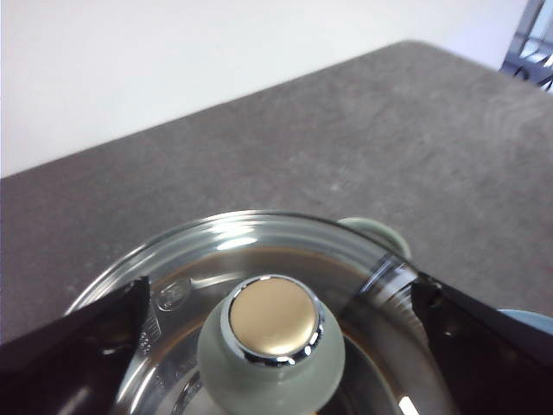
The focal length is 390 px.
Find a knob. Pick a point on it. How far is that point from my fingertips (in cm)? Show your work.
Where the fingertips would meet: pixel (282, 287), depth ~ 13.3 cm
Knob: pixel (271, 341), depth ~ 17.4 cm
Ahead = object depth - fingertip depth = 17.4 - 13.3 = 4.1 cm
Right of the fingertips ~ -0.5 cm
Down from the fingertips ~ 3.3 cm
Straight-line distance = sqrt(ahead**2 + right**2 + down**2) = sqrt(4.1**2 + (-0.5)**2 + 3.3**2) = 5.3 cm
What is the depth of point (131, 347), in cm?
11.6
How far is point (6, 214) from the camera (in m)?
0.493
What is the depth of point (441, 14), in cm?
100.5
